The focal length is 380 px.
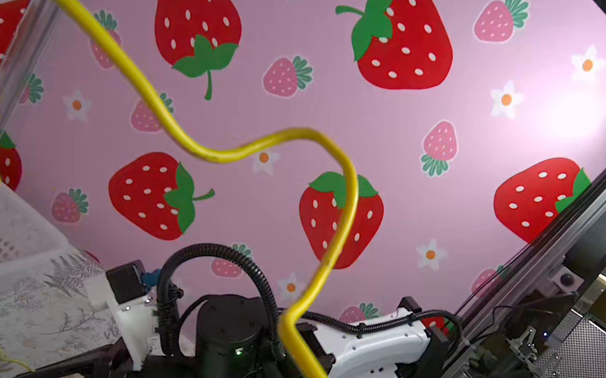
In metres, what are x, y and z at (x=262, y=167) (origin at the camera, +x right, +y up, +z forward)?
(-0.077, 0.033, 0.792)

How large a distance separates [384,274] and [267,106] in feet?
1.277

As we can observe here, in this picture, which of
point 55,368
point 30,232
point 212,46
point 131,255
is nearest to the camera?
point 55,368

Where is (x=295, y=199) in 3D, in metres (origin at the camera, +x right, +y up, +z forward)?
(-0.012, -0.025, 0.783)

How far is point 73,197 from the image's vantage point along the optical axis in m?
0.877

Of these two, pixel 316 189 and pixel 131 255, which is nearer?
pixel 316 189

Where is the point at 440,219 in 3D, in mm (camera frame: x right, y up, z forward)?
(275, -60, 732)

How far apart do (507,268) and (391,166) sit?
0.308 metres

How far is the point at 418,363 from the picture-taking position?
0.508 m

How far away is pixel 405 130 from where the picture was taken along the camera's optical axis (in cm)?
73.2

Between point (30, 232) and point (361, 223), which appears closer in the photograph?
point (30, 232)

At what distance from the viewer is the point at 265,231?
0.799 m

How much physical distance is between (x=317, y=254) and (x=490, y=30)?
504 millimetres

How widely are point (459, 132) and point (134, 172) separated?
0.656 m

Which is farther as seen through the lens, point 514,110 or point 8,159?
point 8,159

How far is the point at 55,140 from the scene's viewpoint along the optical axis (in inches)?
34.48

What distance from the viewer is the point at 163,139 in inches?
32.59

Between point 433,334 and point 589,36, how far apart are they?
0.567 metres

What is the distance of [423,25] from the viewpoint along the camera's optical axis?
2.341 ft

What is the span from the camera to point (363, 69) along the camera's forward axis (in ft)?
2.424

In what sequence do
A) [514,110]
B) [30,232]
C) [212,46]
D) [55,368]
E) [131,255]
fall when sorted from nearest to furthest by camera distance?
[55,368]
[30,232]
[514,110]
[212,46]
[131,255]

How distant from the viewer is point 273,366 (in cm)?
36.0

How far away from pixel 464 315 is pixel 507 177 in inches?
10.88
